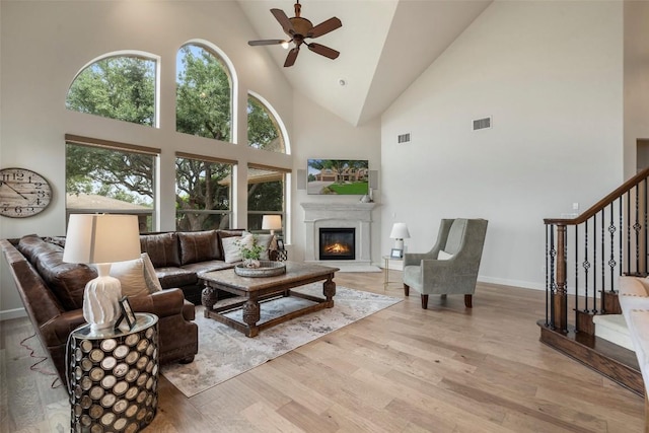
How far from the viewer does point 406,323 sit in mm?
3205

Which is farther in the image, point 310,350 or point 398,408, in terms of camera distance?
point 310,350

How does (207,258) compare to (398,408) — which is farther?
(207,258)

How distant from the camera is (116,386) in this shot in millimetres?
1549

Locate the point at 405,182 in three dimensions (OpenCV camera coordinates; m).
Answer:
(1.69, -0.72, 6.25)

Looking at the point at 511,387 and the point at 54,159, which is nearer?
the point at 511,387

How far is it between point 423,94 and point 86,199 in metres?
5.98

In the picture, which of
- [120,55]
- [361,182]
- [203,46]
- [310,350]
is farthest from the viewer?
[361,182]

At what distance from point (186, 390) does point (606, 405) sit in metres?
2.67

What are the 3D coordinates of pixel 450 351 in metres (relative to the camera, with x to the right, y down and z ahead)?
(1.09, 1.16, 2.56)

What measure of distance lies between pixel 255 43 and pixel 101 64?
7.37 ft

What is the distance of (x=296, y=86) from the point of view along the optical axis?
22.5 feet

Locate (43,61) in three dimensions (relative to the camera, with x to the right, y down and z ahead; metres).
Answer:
(-3.43, -1.89, 3.63)

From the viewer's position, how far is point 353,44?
17.2ft

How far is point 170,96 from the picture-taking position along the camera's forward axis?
4.84 m

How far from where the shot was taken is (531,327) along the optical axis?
312 centimetres

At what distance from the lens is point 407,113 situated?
621cm

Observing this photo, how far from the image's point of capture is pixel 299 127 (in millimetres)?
6859

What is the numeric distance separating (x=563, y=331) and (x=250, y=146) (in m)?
5.59

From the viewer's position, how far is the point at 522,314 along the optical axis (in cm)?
350

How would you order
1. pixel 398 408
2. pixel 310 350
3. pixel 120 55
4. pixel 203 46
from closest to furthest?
pixel 398 408 → pixel 310 350 → pixel 120 55 → pixel 203 46

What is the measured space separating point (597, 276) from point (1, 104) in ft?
26.1

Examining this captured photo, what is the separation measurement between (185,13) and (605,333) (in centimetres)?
687
